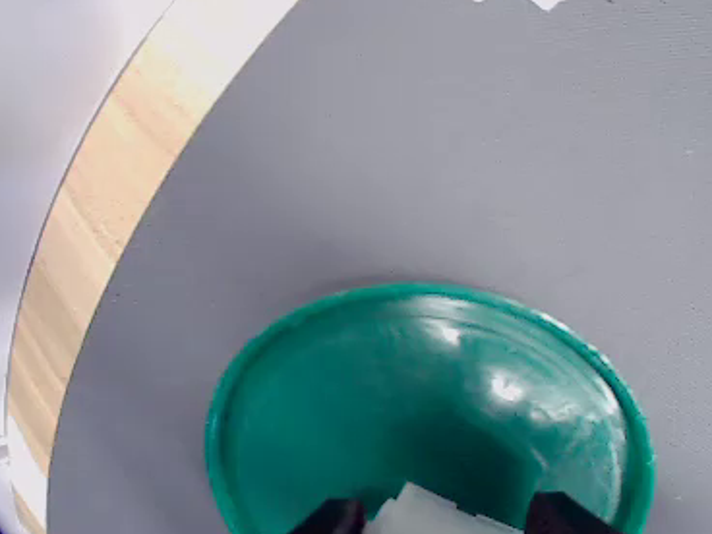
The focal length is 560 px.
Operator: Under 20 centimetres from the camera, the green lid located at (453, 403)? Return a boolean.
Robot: true
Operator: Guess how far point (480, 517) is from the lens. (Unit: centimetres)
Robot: Depth: 8.9 centimetres.
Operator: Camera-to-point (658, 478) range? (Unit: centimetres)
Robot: About 8.5 centimetres from the camera.
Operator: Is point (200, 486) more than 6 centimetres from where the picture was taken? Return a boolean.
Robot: true
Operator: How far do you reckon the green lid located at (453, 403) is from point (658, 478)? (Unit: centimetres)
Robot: About 4.7 centimetres.
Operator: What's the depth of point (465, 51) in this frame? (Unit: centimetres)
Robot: 9.3 centimetres or so.
